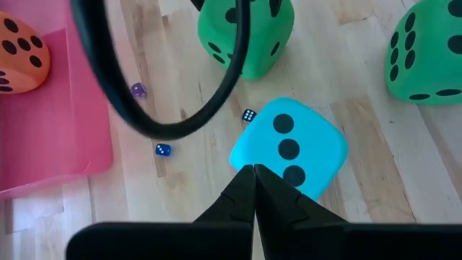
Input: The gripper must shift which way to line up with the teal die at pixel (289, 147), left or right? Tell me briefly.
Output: Right!
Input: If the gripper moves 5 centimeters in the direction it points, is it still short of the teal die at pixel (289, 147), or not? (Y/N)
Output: Y.
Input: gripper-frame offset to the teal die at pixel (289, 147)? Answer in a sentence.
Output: The gripper should go 3.5 centimeters right, 2.0 centimeters down and 7.5 centimeters forward.
